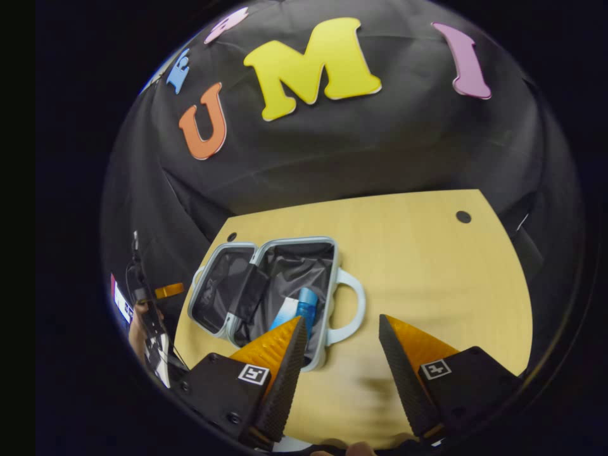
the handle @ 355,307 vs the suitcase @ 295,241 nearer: the handle
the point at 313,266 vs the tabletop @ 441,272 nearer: the tabletop @ 441,272
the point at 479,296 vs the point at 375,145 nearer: the point at 479,296
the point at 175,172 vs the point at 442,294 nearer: the point at 442,294
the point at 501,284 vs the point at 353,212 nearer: the point at 501,284
